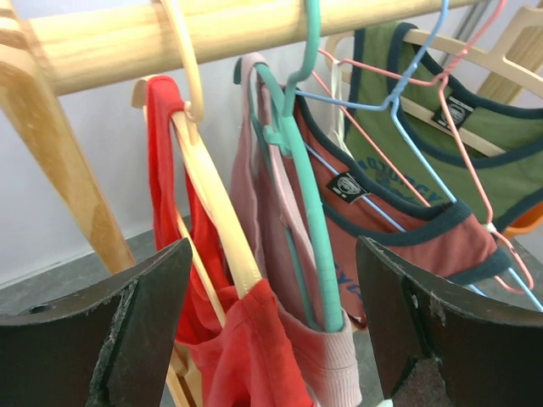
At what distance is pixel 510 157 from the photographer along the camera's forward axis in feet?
1.358

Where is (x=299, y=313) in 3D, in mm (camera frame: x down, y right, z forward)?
(69, 15, 210)

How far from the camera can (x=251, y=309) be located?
0.160 m

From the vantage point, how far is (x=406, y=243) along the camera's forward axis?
336mm

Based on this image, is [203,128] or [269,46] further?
[203,128]

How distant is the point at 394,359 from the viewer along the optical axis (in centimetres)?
10.0

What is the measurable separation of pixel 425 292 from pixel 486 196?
46.2 centimetres

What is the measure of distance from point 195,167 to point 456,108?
1.264 ft

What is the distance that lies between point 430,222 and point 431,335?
0.248 metres

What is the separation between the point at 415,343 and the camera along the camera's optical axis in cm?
8.5

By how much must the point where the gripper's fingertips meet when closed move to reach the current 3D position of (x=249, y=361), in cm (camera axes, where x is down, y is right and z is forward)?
(6.4, -1.3, 2.5)

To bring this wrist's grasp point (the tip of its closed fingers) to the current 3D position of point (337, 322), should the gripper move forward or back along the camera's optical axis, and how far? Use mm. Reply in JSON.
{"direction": "forward", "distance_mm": 32}

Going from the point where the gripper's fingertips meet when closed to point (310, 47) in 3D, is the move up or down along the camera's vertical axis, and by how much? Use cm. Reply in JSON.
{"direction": "up", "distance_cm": 10.4}

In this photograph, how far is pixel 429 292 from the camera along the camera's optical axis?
8.4cm

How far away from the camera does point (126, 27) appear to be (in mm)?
133

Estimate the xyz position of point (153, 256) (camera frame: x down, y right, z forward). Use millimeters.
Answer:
(19, -45, 120)

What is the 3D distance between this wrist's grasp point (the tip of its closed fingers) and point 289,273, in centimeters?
8.2

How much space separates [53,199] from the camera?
549 millimetres

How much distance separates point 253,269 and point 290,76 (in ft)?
0.409

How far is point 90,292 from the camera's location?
0.088 metres

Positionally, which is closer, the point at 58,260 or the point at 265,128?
the point at 265,128

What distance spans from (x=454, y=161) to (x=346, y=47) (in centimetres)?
22.8

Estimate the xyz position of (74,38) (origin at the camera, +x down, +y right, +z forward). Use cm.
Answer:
(-6.2, -7.6, 12.3)

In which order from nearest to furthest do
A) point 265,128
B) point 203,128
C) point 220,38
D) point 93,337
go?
point 93,337 < point 220,38 < point 265,128 < point 203,128

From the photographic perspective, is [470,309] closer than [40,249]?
Yes

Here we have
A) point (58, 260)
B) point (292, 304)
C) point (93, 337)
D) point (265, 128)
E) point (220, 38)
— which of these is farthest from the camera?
point (58, 260)

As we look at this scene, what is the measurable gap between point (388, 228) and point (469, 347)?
30.9cm
